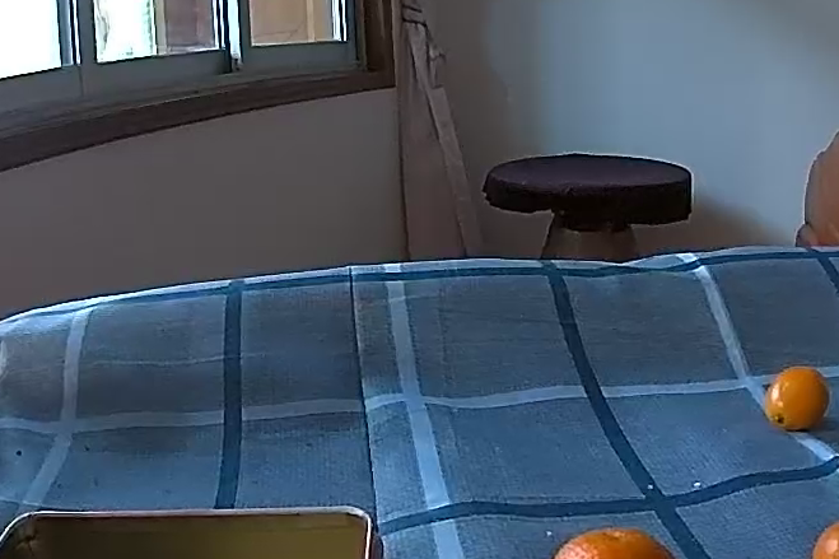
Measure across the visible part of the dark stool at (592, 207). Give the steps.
Real size ≈ 58.3 cm
Edges: (488, 202), (689, 212)
Size in pixels = √((689 - 488)² + (212 - 202)²) = 201 px
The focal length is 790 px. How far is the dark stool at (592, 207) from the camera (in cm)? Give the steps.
Depth = focal length × real size / size in pixels = 790 × 58.3 / 201 = 229.1 cm
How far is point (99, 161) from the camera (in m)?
1.35
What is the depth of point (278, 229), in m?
1.97
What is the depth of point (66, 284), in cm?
132.0
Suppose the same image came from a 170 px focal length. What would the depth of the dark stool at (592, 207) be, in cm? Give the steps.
Depth = focal length × real size / size in pixels = 170 × 58.3 / 201 = 49.3 cm
